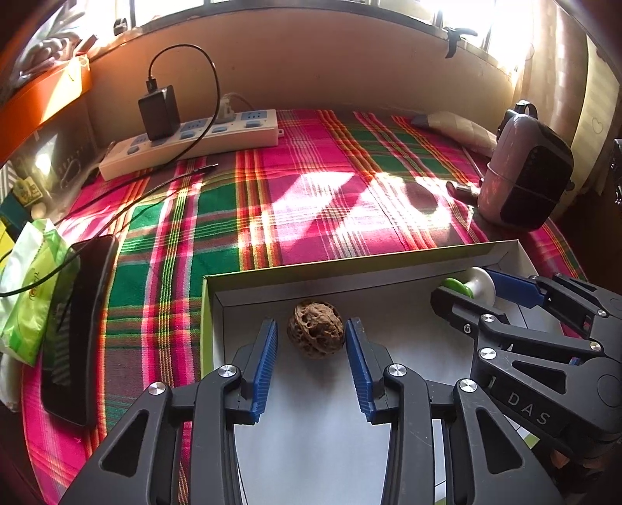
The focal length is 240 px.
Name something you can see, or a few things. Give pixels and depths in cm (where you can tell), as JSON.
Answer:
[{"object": "shallow white box", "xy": [350, 272], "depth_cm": 13.4}, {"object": "dark phone", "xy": [78, 330]}, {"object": "spool", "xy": [472, 288], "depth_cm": 12.7}, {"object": "white power strip", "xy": [238, 140], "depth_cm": 24.0}, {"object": "brown walnut", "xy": [316, 334], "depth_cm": 11.3}, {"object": "green tissue pack", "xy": [29, 295]}]

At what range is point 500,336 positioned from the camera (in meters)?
0.077

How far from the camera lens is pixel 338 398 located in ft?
0.377

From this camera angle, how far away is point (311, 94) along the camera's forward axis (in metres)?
0.338

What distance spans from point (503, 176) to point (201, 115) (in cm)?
44.2

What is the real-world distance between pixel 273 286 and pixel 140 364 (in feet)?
0.337

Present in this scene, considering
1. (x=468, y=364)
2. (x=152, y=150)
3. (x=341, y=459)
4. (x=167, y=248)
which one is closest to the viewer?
(x=341, y=459)

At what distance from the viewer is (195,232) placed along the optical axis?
0.175 meters

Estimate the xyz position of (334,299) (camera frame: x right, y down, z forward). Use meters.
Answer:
(0.015, 0.022, 0.147)

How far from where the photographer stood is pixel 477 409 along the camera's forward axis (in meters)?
0.051

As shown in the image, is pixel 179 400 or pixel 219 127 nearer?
pixel 179 400

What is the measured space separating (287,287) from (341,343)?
0.043m

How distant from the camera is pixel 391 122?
1.138 ft

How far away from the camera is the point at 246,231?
177 mm

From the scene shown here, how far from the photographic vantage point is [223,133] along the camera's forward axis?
23.2 cm

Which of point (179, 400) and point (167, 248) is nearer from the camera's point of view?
point (179, 400)

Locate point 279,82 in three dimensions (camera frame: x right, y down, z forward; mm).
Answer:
(-52, -302, 313)

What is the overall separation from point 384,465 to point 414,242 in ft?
0.537
